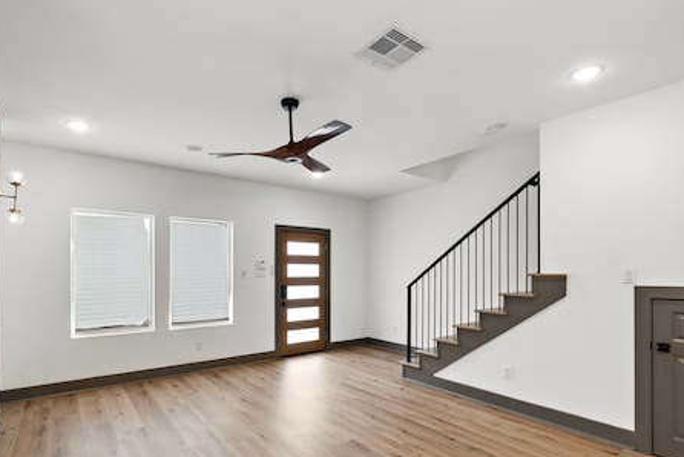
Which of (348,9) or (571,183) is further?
(571,183)

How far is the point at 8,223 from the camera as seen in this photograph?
4.19m

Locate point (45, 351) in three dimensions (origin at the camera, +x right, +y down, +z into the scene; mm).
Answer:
(-3589, 1498, 4270)

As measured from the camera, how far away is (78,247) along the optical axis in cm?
473

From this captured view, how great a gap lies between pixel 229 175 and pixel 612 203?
4859 mm

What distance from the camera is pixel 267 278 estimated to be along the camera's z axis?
20.8ft

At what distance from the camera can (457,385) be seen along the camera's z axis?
4504 mm

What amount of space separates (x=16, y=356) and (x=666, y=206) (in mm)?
6699

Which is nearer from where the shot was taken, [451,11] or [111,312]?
[451,11]

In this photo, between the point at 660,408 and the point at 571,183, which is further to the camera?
the point at 571,183

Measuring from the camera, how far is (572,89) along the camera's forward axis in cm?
342

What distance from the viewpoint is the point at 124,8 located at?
229 centimetres

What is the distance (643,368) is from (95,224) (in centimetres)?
615

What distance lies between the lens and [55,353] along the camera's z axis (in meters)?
4.34

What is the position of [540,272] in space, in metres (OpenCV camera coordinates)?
(2.04, 0.48, 3.99)

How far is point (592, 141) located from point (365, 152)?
2385 mm

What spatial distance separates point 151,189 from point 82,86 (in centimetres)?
227

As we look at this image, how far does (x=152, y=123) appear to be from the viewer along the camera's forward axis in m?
3.91

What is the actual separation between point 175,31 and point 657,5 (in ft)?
9.52

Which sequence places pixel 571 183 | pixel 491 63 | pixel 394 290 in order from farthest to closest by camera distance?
pixel 394 290 → pixel 571 183 → pixel 491 63

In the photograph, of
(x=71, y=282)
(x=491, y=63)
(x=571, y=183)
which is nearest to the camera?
(x=491, y=63)

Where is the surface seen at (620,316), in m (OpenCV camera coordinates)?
(2.43, 0.79, 3.38)

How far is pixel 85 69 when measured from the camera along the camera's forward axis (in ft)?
9.54
